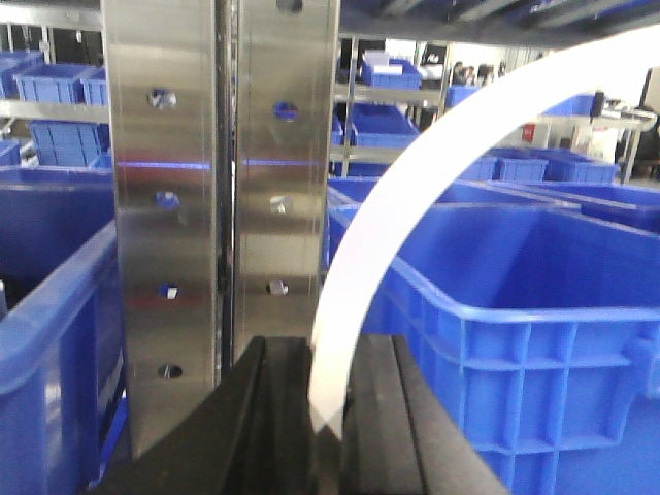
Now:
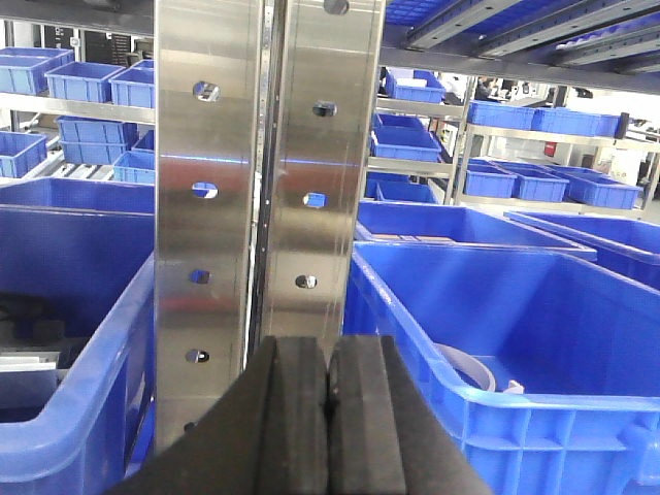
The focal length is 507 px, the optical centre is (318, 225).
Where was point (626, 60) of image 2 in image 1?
[600, 18]
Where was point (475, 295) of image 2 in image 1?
[463, 255]
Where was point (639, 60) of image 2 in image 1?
[613, 18]
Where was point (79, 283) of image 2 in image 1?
[51, 260]
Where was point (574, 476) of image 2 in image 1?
[579, 396]
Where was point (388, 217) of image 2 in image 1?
hidden
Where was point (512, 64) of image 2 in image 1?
[486, 29]
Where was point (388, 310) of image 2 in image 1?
hidden
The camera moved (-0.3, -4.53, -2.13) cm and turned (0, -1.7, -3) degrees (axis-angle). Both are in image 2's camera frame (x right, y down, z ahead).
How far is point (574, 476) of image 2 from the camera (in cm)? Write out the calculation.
Same point in image 1: (579, 396)
Lens distortion: small
Corrected for the turn = (579, 396) rotated by (0, 1.7, 3) degrees = (589, 413)
Parallax in y = 413 − 476 = -63 px
Pixels from centre = 413 − 225 = 188 px
Depth = (focal length × move down − pixels from centre × move ahead) / parallax = (507 × (-4.53) − 188 × (-2.13)) / (-63) = (-2296.71 − (-400.44)) / (-63) = -1896.27 / (-63) = 30.1 cm
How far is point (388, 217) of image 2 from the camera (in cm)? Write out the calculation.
Same point in image 1: hidden, so can't triangulate
Estimated depth ≈ 119.0 cm
